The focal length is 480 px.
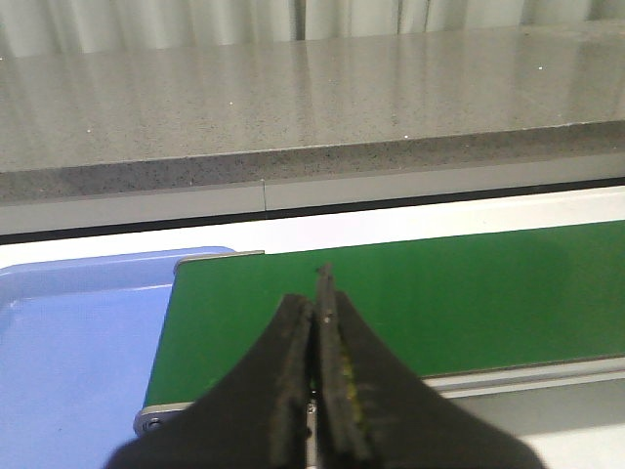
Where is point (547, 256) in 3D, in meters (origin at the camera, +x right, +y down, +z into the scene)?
(0.193, 0.036, 0.397)

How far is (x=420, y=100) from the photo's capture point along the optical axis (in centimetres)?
67.9

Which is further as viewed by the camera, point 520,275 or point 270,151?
point 270,151

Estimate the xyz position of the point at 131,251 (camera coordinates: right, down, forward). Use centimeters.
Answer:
(-21.1, 4.5, 55.6)

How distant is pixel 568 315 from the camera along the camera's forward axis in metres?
0.341

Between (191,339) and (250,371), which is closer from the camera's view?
(250,371)

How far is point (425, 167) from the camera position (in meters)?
0.581

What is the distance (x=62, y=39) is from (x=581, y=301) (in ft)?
3.640

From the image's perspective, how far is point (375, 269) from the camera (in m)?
0.400

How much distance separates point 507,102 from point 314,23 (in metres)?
0.559

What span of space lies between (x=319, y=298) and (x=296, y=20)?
103.8 cm

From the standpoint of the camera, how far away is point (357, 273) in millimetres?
397

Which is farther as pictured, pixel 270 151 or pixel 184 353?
pixel 270 151

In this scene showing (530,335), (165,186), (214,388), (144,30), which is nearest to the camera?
(214,388)

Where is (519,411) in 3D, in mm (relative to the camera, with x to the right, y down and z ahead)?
(151, 146, 354)

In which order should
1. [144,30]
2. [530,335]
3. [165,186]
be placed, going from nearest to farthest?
[530,335] < [165,186] < [144,30]

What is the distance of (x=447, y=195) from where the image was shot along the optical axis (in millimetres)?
615

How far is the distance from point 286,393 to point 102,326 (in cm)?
42.9

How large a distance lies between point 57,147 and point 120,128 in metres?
0.081

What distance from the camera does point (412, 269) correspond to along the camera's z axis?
39.7 cm

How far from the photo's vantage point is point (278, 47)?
3.394ft

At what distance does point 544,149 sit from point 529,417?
1.129 ft

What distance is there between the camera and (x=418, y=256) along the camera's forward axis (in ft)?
1.348
